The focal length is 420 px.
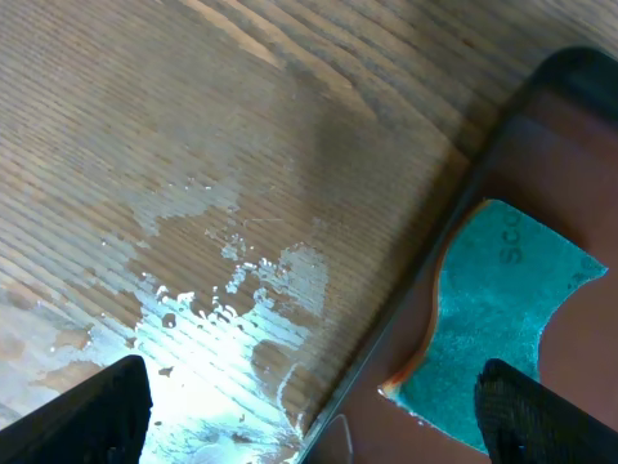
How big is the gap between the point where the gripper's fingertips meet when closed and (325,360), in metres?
0.150

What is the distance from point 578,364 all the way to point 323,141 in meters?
0.195

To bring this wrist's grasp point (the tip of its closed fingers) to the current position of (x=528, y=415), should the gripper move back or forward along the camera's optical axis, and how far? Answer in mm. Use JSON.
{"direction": "back", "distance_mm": 19}

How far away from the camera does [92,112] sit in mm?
235

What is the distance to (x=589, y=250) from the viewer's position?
0.236 meters

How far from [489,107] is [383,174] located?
0.072 meters

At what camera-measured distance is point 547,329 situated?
0.779ft

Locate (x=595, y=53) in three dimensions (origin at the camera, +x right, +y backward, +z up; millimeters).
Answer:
(163, -234, 102)

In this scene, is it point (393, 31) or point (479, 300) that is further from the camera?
point (393, 31)

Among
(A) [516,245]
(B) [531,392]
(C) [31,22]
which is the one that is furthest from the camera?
(C) [31,22]

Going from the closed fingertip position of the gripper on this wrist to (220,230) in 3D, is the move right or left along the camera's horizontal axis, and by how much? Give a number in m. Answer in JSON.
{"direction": "left", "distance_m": 0.050}

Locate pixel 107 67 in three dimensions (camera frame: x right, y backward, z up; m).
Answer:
(-0.113, -0.234, 0.092)

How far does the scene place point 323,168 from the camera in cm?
23.6

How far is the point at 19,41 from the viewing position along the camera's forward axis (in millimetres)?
234

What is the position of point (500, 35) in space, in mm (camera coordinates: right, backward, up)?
(108, -234, 111)

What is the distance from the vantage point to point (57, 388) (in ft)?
0.789

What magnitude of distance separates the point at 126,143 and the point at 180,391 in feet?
0.472

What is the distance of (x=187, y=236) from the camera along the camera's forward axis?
0.237 metres

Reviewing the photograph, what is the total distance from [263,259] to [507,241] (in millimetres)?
129

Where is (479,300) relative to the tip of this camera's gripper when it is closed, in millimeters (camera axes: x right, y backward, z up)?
(85, -112, -1)

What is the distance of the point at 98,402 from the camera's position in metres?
0.076

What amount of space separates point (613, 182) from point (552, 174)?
36 mm

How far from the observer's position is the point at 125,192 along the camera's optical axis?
0.236m

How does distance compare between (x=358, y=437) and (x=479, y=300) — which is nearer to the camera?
(x=479, y=300)

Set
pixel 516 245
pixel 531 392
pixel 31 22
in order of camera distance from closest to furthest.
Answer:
1. pixel 531 392
2. pixel 516 245
3. pixel 31 22

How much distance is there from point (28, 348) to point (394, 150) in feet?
0.780
